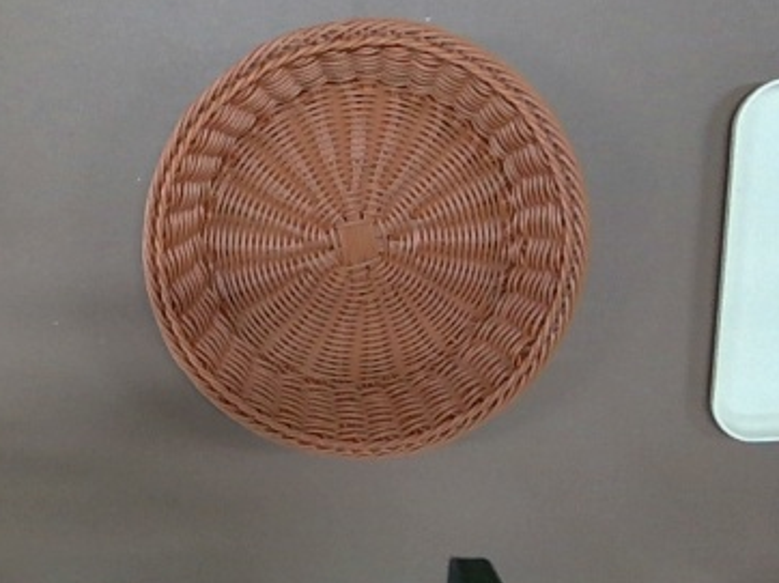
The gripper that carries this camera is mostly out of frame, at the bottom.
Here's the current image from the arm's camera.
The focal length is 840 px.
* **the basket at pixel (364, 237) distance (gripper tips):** 44.6 cm
